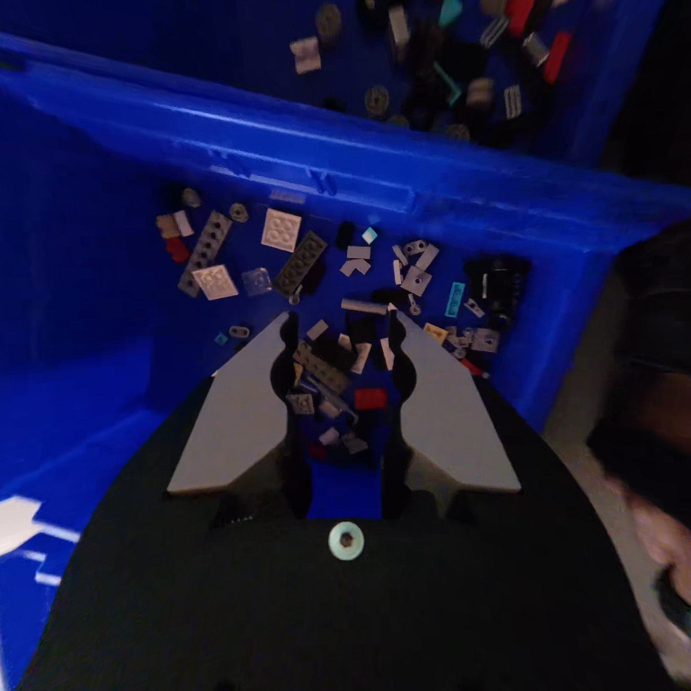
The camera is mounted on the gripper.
**Question:** I'd like to know the distance between the point at (245,513) and the point at (531,261). [metres] Return JSON.
**Answer:** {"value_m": 0.206}

**Question:** The point at (175,54) nearer to the lens than the point at (562,319)? Return JSON.
**Answer:** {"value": false}

**Question:** Depth of the point at (227,383) from the viewer in metres? Return JSON.
**Answer:** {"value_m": 0.090}

**Question:** i need the depth for the point at (245,513)
[metres] Return JSON.
**Answer:** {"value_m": 0.067}

**Question:** Checking: how far is the point at (181,79) from my camera right now in metres? Return JSON.
**Answer:** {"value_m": 0.105}

